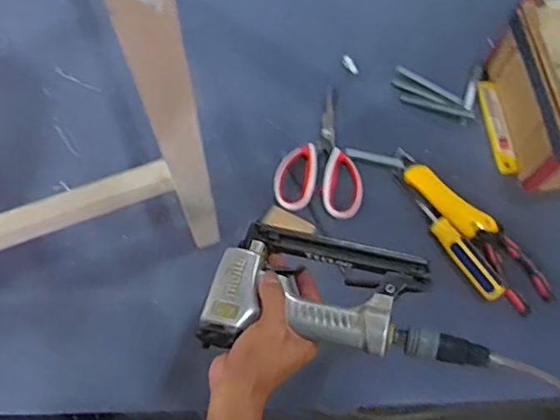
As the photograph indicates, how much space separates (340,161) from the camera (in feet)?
2.541

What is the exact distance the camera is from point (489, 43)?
833 millimetres

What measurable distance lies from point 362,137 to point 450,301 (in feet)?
0.806

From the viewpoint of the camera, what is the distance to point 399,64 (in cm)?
83.5

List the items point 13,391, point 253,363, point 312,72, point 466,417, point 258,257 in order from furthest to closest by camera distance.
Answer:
1. point 466,417
2. point 312,72
3. point 13,391
4. point 258,257
5. point 253,363

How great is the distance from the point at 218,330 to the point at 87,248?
0.280 meters

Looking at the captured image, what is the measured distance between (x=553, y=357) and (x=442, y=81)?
0.396 metres

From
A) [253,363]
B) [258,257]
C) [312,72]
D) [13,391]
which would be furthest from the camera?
[312,72]

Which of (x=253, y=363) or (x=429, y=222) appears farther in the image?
(x=429, y=222)

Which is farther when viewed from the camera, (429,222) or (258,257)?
(429,222)

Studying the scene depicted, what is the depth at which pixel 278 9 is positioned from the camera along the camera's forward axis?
86.8 cm

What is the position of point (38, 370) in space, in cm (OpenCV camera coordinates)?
(-29.5, 19.6, 71.1)

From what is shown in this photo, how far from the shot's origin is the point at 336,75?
2.745 feet

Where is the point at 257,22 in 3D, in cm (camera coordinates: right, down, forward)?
(-3.4, -27.8, 86.0)

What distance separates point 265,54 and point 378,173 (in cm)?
24.7

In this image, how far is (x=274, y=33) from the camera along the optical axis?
859 mm

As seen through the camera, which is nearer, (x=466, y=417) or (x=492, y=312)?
(x=492, y=312)

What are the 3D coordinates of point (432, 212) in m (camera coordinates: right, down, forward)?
(0.197, 0.003, 0.751)

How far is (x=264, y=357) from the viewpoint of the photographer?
0.498m

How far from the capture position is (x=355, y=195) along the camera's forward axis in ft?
2.486

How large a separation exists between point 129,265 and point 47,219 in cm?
19.4

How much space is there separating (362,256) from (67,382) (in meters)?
0.403

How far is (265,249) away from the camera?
0.571m
